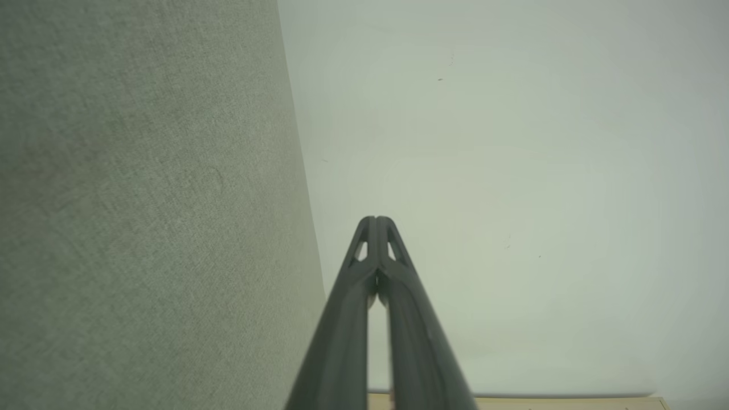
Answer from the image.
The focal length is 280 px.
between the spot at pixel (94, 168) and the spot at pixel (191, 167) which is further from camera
spot at pixel (191, 167)

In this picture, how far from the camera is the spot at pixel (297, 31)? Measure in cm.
46.1

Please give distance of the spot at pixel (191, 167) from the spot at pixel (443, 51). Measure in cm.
43.8

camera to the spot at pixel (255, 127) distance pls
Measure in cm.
27.7

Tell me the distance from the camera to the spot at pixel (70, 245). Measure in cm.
11.4

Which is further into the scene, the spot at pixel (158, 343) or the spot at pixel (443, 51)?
spot at pixel (443, 51)

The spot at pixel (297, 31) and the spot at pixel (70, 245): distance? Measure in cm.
47.5

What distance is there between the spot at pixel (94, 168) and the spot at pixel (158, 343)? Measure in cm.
10.6

